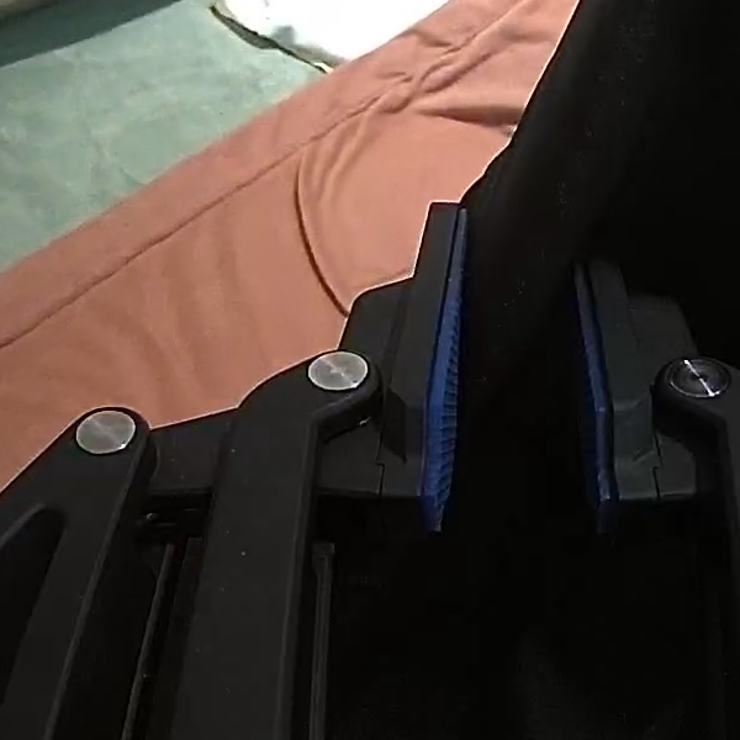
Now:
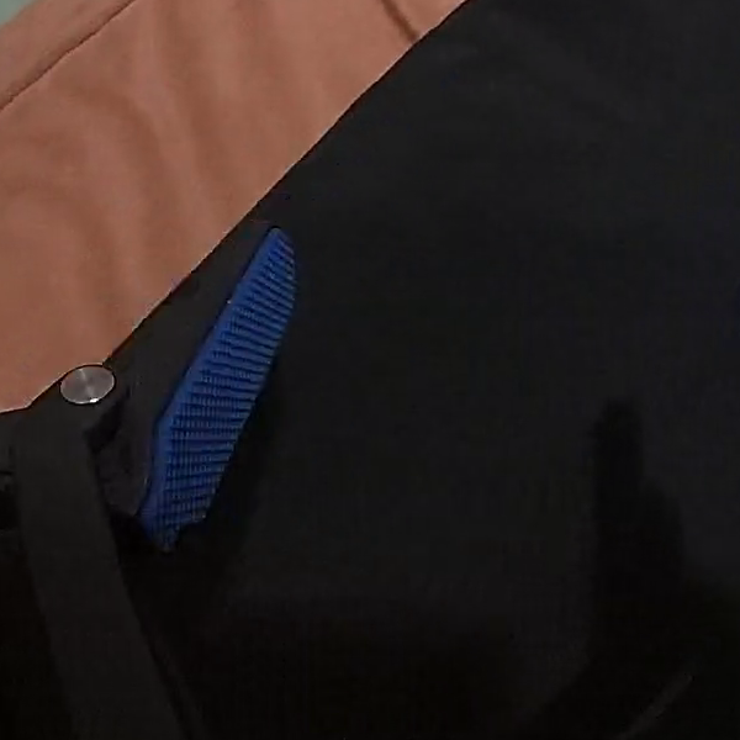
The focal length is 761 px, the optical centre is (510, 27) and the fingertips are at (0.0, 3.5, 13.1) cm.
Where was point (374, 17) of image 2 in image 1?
[311, 286]
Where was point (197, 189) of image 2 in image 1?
[196, 391]
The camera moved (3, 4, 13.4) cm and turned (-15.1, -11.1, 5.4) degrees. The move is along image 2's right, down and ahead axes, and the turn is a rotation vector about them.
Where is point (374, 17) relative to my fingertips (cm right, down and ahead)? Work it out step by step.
Same point in image 1: (311, 286)
Lens distortion: too large to triangulate
Depth by eye ≈ 27.4 cm
Right of the camera = (x - centre x) × depth / focal length = (374 - 510) × 27.4 / 761 = -4.9 cm
Down from the camera = (y - centre y) × depth / focal length = (17 - 27) × 27.4 / 761 = -0.4 cm
Offset = (right, down, depth) - fingertips = (-4.9, -0.4, 27.4) - (0.0, 3.5, 13.1) = (-4.9, -3.9, 14.3) cm
Between the fingers? no
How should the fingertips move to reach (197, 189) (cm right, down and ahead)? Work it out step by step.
Same point in image 1: (196, 391)
Lens distortion: too large to triangulate
Depth by eye ≈ 21.8 cm
Right of the camera ≈ -9.7 cm
Down from the camera ≈ 5.0 cm
Offset = (right, down, depth) - fingertips = (-9.7, 5.0, 21.8) - (0.0, 3.5, 13.1) = (-9.7, 1.5, 8.7) cm
Between the fingers? no
